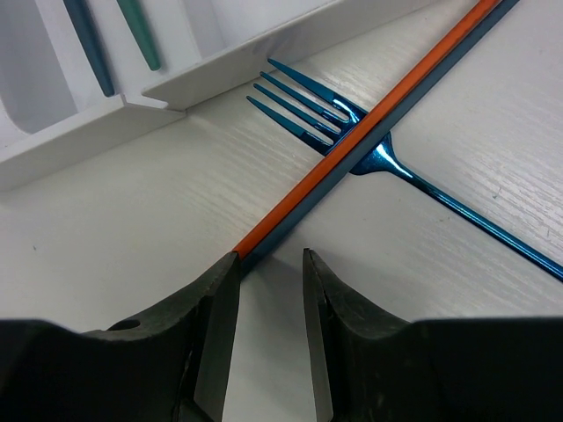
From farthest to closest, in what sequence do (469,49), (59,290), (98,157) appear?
(59,290), (98,157), (469,49)

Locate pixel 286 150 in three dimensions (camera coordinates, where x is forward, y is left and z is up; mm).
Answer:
(147, -1, 27)

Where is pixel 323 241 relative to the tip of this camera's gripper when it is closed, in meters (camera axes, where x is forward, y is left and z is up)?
(0.002, -0.023, 0.007)

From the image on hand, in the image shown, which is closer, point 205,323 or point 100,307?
point 205,323

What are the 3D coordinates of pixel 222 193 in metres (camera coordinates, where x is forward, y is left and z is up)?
(0.158, 0.028, 0.009)

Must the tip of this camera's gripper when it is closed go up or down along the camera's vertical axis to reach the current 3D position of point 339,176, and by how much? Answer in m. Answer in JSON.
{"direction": "up", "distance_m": 0.034}

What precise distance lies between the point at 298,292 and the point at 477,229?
0.078m

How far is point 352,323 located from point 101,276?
0.156 metres

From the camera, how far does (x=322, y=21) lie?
10.7 cm

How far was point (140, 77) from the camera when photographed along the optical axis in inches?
6.07

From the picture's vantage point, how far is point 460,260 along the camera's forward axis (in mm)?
139

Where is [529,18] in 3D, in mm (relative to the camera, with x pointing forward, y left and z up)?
(119, -85, 68)

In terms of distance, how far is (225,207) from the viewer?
0.158 metres

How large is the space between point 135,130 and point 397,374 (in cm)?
14.6

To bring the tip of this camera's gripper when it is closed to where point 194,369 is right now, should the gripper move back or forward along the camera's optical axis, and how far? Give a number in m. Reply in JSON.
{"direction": "back", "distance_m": 0.077}

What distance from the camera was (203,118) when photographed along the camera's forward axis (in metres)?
0.153

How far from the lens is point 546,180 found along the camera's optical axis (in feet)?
0.416

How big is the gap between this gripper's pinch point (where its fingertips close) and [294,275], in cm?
1.6

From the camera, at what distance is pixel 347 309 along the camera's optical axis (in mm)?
84

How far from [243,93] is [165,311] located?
0.099 meters

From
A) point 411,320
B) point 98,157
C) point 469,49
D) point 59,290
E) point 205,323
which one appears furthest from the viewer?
point 59,290

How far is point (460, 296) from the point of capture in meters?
0.142

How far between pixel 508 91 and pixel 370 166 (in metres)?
0.055

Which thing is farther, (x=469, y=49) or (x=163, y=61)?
(x=163, y=61)

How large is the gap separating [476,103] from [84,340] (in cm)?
14.1

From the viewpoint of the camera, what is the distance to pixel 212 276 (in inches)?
4.34
